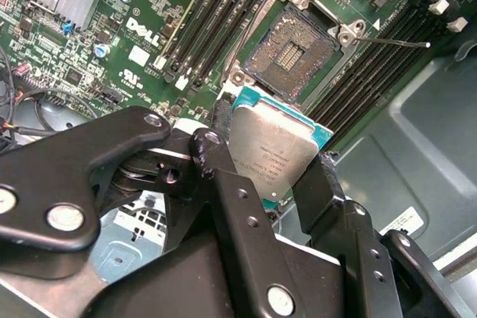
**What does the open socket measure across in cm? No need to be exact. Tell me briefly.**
Something like 6 cm.

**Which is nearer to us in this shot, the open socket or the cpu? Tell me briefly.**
Pretty sure it's the cpu.

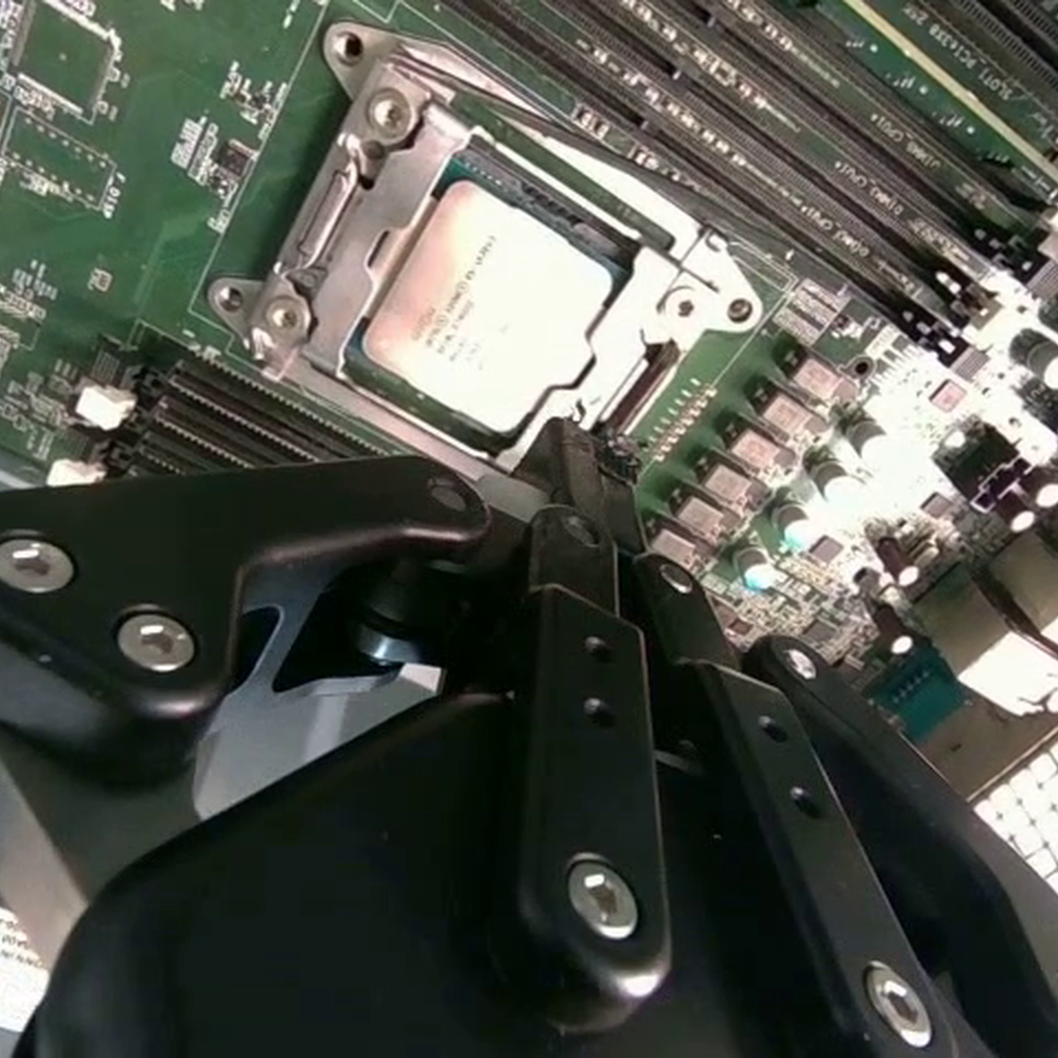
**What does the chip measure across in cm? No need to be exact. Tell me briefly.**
Something like 4 cm.

